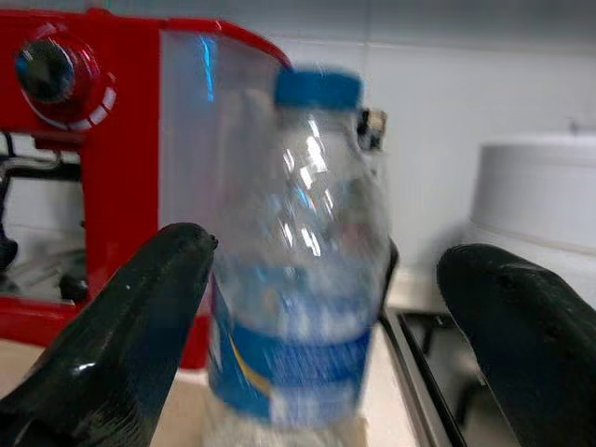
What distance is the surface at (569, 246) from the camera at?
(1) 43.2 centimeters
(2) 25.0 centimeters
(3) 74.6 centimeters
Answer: 2
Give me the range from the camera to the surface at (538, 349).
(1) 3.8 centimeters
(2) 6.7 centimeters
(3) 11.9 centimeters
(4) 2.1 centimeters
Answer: 2
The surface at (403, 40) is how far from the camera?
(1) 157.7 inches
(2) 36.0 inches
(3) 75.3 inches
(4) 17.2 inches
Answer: 4
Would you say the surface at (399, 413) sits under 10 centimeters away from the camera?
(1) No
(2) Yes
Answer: 1
